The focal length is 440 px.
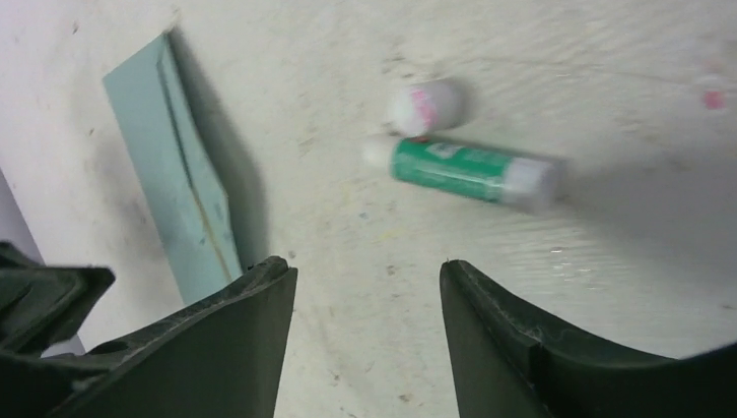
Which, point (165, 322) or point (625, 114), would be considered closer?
point (165, 322)

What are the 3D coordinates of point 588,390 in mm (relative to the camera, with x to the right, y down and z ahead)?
(24, 20, 48)

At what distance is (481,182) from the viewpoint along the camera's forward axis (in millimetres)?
162

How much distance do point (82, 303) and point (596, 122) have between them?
34.0cm

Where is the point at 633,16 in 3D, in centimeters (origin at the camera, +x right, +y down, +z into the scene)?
(8.1, -5.8, 13.2)

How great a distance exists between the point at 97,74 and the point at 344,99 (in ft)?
0.905

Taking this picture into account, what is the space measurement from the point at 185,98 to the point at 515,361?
0.288 metres

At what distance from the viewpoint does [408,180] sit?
18.4cm

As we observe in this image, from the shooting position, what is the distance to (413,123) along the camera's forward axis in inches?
6.65

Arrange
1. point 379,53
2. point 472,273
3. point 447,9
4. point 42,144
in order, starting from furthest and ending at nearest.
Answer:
1. point 42,144
2. point 379,53
3. point 447,9
4. point 472,273

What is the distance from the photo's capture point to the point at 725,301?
0.457 ft

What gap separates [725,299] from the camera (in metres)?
0.139

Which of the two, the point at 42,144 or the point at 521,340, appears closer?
the point at 521,340

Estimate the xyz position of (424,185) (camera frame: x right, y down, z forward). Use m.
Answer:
(0.023, -0.009, 0.179)

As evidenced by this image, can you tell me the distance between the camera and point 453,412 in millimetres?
232

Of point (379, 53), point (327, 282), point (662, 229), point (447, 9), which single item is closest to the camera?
point (662, 229)

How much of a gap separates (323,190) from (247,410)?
15.5 cm

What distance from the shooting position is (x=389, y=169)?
0.194 meters

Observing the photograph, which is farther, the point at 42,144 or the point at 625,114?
the point at 42,144

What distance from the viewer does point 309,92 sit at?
22.6 centimetres

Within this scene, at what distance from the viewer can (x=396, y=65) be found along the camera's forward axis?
18.9cm

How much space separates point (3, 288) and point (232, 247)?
161 mm
